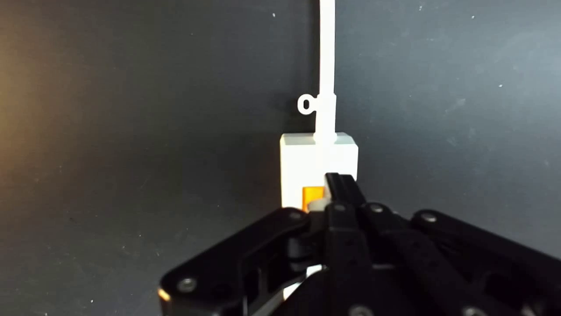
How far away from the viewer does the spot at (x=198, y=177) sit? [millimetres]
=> About 253 millimetres
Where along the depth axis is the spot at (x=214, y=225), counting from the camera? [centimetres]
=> About 26.6 centimetres
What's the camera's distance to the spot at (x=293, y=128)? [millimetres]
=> About 243 millimetres
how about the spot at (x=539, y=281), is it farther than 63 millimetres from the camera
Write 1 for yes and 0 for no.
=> 1
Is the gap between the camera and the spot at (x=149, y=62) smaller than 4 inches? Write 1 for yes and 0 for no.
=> 0
